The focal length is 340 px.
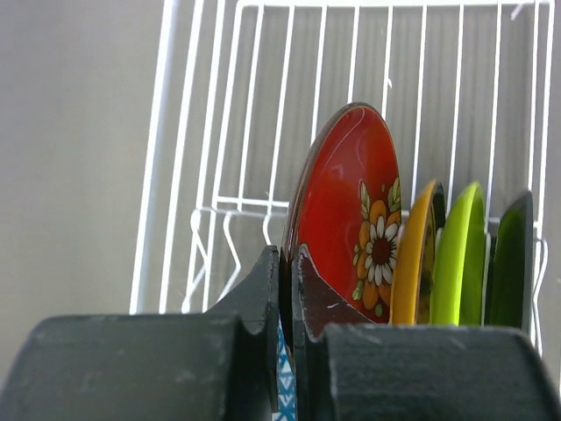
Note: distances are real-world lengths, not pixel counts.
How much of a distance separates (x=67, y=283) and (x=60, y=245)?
0.136 feet

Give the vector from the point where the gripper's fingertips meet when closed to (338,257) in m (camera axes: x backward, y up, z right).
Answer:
(-0.046, -0.007, 0.030)

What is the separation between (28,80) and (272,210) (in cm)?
32.3

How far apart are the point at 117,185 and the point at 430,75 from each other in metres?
0.33

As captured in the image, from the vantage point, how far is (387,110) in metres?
0.32

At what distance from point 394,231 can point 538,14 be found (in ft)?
0.83

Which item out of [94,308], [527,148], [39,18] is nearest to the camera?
[527,148]

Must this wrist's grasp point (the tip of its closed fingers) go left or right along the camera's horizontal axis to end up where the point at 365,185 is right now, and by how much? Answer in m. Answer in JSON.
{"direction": "right", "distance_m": 0.049}

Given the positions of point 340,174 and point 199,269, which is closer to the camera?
point 340,174

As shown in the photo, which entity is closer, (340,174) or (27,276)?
(340,174)

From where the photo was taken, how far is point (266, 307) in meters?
0.08

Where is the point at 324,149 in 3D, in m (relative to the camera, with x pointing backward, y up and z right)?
(-0.158, 0.028, 0.018)

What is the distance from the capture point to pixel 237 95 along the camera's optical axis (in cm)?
34.3

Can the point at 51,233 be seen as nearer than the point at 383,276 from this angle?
No

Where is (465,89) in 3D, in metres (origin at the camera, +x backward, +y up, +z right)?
(-0.309, 0.110, 0.165)

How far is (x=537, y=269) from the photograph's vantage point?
0.935ft

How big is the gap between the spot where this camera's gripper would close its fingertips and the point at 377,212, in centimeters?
10.0

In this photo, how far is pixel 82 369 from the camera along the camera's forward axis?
31 millimetres

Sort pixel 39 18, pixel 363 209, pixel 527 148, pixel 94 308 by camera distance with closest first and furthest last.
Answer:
pixel 363 209 → pixel 527 148 → pixel 94 308 → pixel 39 18

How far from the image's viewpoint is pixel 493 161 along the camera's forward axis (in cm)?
29.8

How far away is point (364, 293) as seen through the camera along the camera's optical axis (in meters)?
0.21

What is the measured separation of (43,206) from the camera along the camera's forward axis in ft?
1.20

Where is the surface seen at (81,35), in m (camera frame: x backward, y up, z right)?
(-0.380, 0.197, -0.228)

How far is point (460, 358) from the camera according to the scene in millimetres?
31

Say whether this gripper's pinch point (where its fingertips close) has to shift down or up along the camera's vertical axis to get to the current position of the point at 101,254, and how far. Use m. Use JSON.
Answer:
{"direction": "down", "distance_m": 0.026}

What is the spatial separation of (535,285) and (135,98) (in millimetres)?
417

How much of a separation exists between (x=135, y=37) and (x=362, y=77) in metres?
0.25
